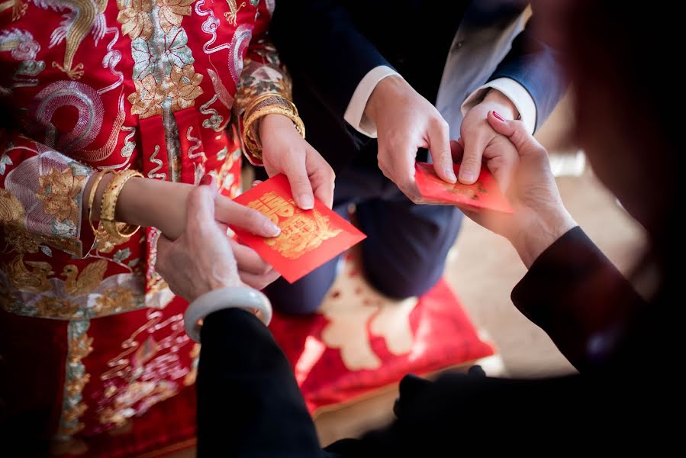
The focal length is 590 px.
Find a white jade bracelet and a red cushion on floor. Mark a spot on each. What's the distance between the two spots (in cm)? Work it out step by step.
White jade bracelet: at (226, 302), depth ≈ 52.8 cm
Red cushion on floor: at (375, 343), depth ≈ 110.5 cm
Gap across the image ≈ 22.1 cm
Depth gap = 110.5 - 52.8 = 57.7 cm
Distance = √(gap across the image² + depth gap²) = √(22.1² + 57.7²) = 61.8 cm
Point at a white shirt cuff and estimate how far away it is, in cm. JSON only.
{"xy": [510, 94], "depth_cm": 73.3}
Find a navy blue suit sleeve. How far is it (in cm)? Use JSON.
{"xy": [534, 72], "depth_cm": 73.3}
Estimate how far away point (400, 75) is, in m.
0.735
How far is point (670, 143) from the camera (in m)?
0.416
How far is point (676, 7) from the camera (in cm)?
38.7
